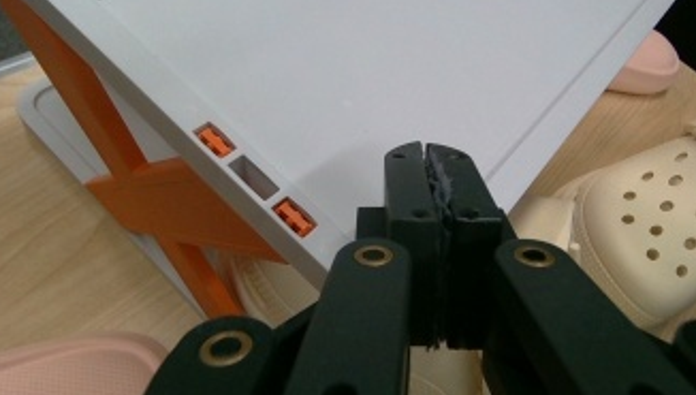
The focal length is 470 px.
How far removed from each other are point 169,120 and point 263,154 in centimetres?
2.3

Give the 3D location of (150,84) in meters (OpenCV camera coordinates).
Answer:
(-0.047, -0.027, 0.113)

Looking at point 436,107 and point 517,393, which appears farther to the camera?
point 436,107

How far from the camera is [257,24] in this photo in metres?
0.134

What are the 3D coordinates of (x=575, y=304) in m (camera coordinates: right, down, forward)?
(0.031, 0.014, 0.061)

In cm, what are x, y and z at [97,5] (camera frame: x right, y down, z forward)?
(-6.5, -5.0, 12.2)

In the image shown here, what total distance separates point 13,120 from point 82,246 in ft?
0.323

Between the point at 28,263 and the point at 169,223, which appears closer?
the point at 169,223

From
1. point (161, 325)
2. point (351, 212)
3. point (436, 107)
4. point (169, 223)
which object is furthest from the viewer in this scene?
point (161, 325)

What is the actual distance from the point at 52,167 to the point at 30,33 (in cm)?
15.3

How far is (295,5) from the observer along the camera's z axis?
142 mm

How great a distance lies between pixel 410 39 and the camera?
14.4cm

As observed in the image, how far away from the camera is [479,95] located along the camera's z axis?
0.453ft

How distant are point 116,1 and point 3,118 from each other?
0.219m

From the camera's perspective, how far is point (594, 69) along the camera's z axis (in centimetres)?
15.3

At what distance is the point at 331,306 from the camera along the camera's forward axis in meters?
0.063

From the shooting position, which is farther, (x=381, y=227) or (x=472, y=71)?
(x=472, y=71)

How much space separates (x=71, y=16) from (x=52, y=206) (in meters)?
0.187

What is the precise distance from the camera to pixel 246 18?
134 mm

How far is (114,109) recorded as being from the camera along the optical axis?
0.158 meters

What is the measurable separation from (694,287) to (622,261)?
4.5 centimetres

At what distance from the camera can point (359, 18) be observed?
0.145 m

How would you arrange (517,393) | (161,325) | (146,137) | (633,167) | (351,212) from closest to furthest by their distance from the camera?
1. (517,393)
2. (351,212)
3. (146,137)
4. (161,325)
5. (633,167)
